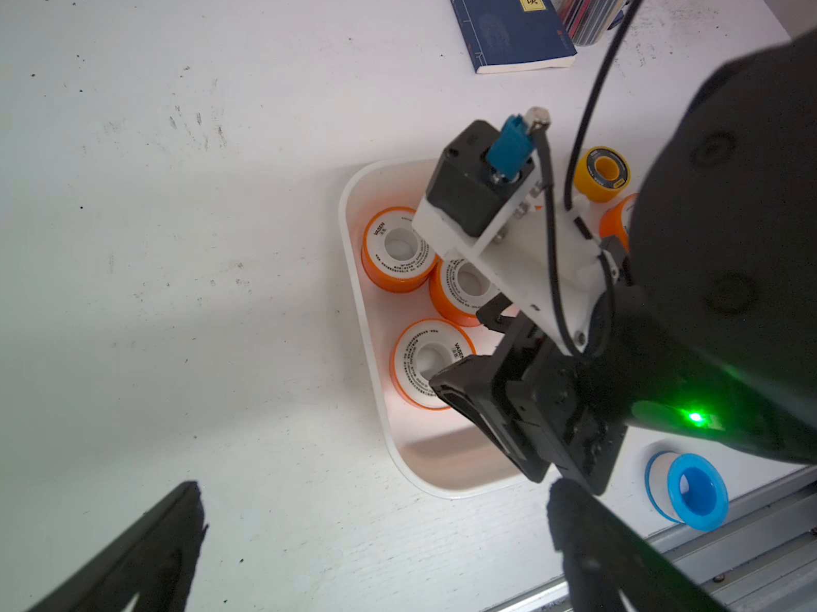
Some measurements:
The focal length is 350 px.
fingertip distance (the orange sealing tape spool near <435, 344>) (cm)	19.8
